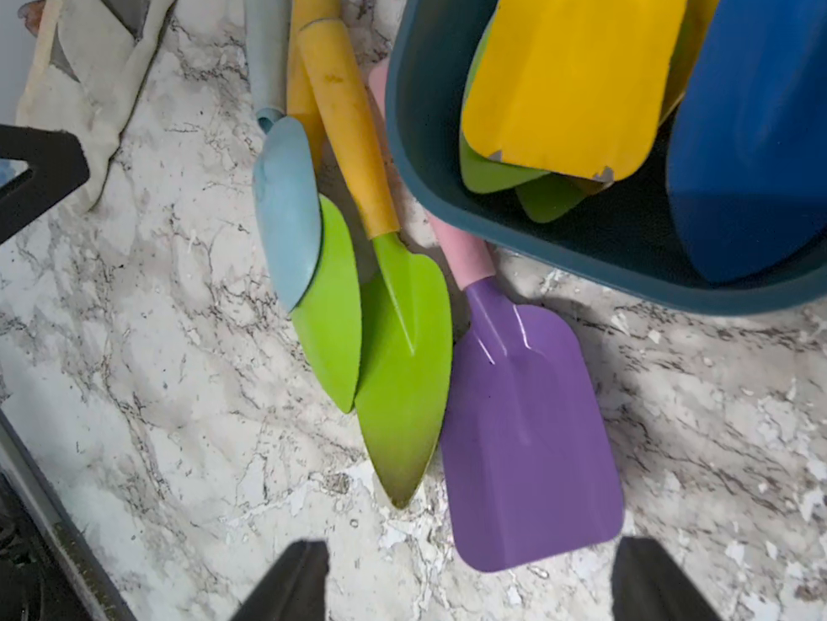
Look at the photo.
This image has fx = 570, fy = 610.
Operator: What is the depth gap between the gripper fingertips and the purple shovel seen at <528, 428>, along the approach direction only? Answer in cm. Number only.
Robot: 10.9
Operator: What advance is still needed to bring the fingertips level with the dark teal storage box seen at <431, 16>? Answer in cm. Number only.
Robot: 15.9
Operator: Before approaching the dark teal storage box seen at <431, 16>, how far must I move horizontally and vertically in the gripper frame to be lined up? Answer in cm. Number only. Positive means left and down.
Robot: (1.0, -6.8)
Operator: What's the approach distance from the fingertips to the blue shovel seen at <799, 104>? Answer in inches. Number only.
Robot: 4.5
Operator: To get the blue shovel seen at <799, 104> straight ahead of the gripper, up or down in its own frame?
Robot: up
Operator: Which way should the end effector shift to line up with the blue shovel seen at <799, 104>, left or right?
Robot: right
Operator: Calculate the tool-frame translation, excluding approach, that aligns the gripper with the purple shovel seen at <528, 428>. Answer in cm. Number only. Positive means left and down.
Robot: (-2.8, 6.9)
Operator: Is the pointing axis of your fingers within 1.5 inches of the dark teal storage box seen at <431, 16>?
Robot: No
